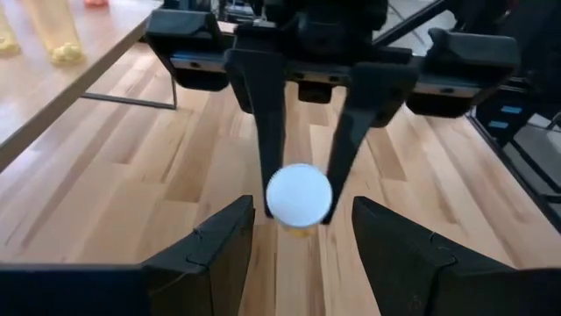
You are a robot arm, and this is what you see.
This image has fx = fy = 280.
Which would the camera see as farther away: the white cap at [298, 193] or point [323, 296]?
Answer: point [323, 296]
Identify whichever of point [522, 221] and point [95, 238] lies farther from the camera.
Answer: point [522, 221]
the depth at point [203, 114]? (Unit: inches) Write numbers in words.
Answer: seventeen inches
